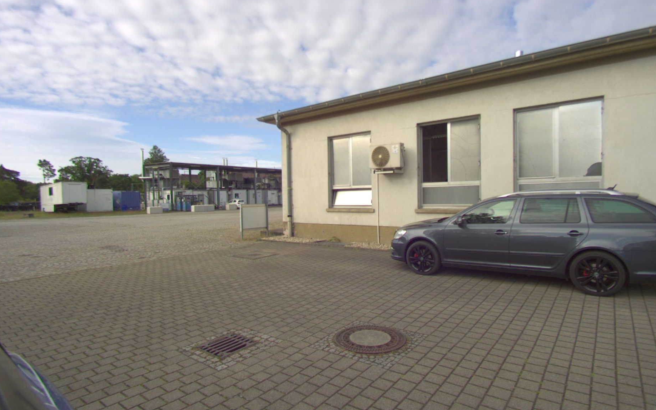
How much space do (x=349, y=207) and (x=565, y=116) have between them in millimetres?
5905

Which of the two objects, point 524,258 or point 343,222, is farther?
point 343,222

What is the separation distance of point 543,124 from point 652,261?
4.10 meters

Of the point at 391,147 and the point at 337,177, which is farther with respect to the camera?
the point at 337,177

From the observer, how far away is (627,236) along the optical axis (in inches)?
191

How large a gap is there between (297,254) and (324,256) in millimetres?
820

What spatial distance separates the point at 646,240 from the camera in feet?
15.6

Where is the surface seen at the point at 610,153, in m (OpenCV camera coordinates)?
(5.56, -0.97, 7.10)

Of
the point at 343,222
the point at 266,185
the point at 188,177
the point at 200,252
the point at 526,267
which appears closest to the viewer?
the point at 526,267

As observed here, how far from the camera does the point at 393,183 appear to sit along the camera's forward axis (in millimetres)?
10017

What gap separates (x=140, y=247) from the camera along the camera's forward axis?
12.0 meters

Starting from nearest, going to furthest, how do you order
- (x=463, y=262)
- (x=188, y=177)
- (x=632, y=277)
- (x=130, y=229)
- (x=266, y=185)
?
(x=632, y=277)
(x=463, y=262)
(x=130, y=229)
(x=188, y=177)
(x=266, y=185)

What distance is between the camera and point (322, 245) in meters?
10.7

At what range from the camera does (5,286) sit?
6.37 m

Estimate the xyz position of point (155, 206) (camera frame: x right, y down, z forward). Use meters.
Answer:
(-26.25, 0.14, 53.75)

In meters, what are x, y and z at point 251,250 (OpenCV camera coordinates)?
(-2.25, 1.29, 10.42)

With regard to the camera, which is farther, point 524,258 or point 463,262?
point 463,262

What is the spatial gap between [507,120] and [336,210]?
5.29 meters

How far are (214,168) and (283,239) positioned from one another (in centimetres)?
4802

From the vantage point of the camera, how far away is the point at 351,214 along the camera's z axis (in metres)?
10.9

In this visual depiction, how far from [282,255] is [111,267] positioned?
3.90 metres

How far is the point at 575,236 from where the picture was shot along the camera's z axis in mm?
5162

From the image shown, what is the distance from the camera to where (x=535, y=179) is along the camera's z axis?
8.05 m
